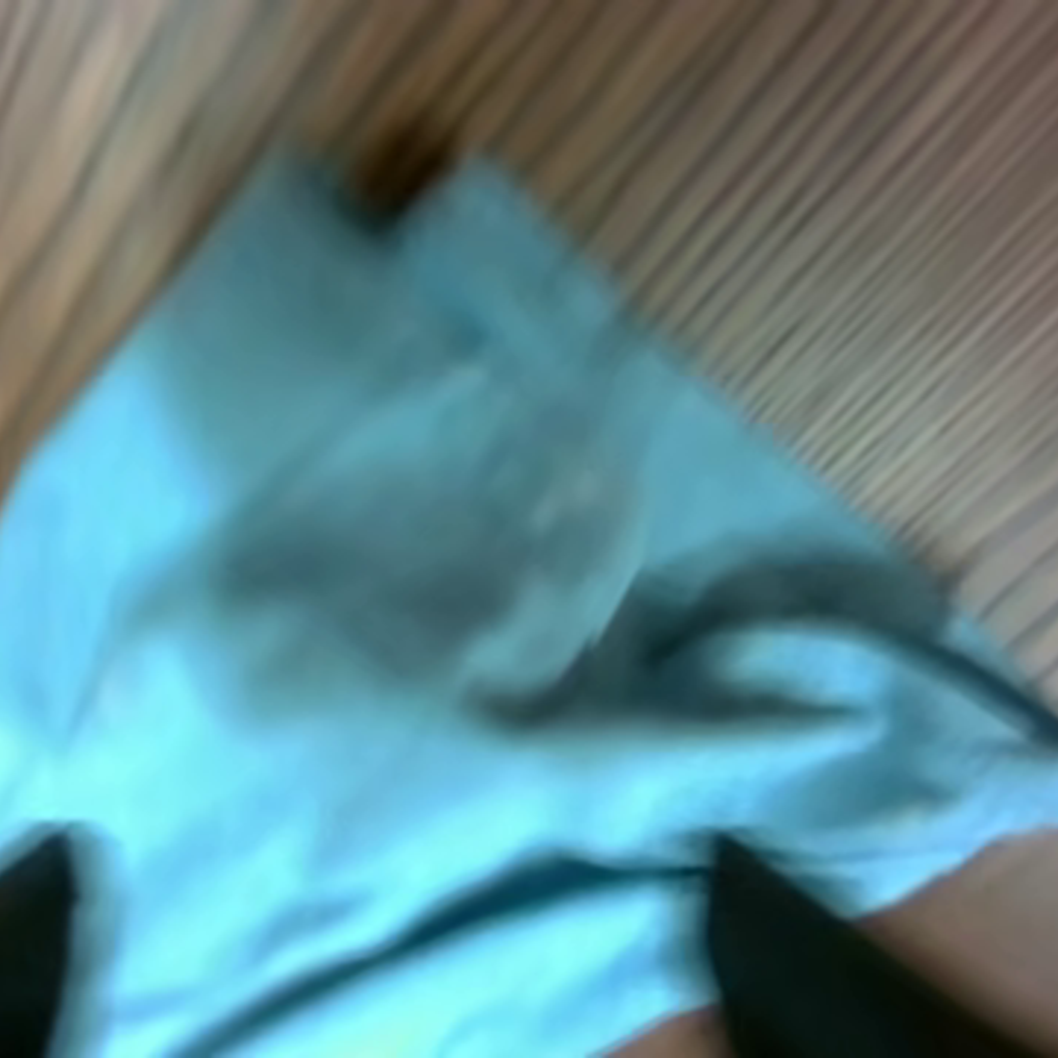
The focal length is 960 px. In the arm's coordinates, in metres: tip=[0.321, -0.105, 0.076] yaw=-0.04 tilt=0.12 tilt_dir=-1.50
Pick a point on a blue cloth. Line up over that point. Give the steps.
Blue cloth: pixel (427, 630)
Going straight down, the gripper lands at: (385, 474)
Error right in the image ≈ 0.008 m
Error up in the image ≈ -0.034 m
Image right, in the arm's axes = (cos(yaw), sin(yaw)) = (cos(-0.04), sin(-0.04)) = (0.999, -0.040)
Image up, in the arm's axes = (-sin(yaw), cos(yaw)) = (0.040, 0.999)
Move = error right × image right + error up × image up = 0.008 × (0.999, -0.040) + (-0.034) × (0.040, 0.999) = (0.007, -0.034) m
New position = tip + move = (0.321, -0.105) + (0.007, -0.034) = (0.328, -0.139) m
Length of the move = √(0.007² + (-0.034)²) = 0.035 m
Already lined up (within 0.02 m)? 0.035 ≥ 0.02, so no
